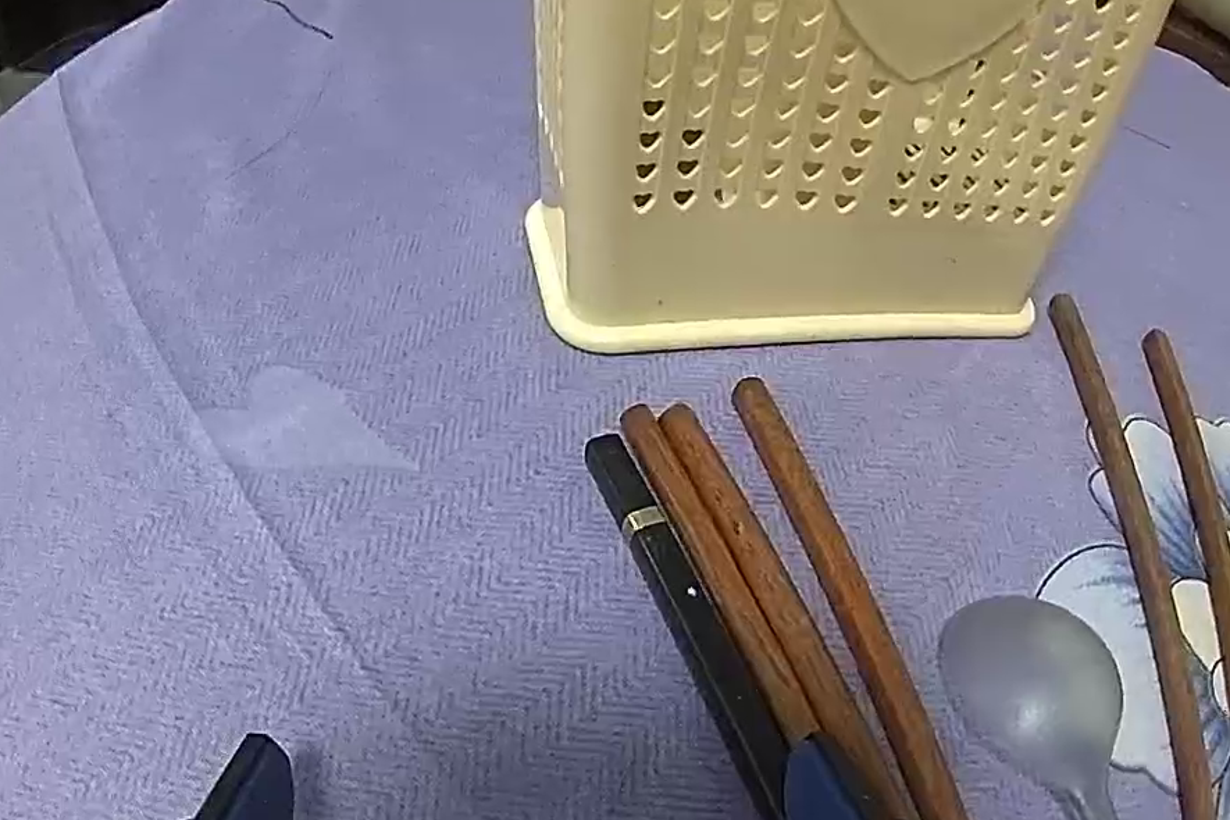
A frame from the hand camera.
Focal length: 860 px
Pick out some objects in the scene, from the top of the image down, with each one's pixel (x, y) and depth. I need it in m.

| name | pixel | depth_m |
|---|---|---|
| brown wooden chopstick | [738, 608] | 0.141 |
| brown wooden chopstick | [798, 635] | 0.138 |

